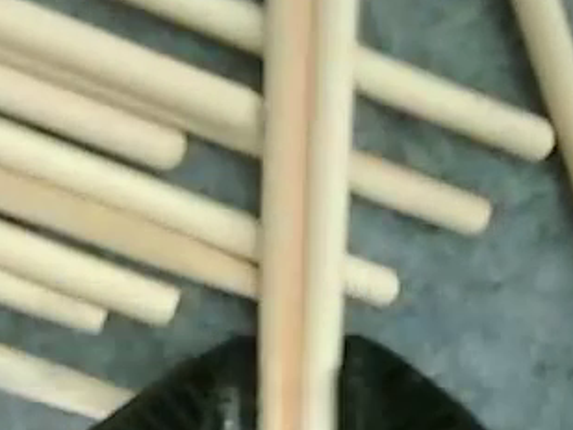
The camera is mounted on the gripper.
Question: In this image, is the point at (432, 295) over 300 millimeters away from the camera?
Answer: no

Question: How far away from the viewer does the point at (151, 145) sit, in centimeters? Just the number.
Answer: 12.7

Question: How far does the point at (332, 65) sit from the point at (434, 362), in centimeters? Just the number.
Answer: 5.5

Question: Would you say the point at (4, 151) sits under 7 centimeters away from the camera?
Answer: no

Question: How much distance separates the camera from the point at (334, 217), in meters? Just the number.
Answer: 0.127

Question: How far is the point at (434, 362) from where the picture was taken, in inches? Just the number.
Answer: 5.7

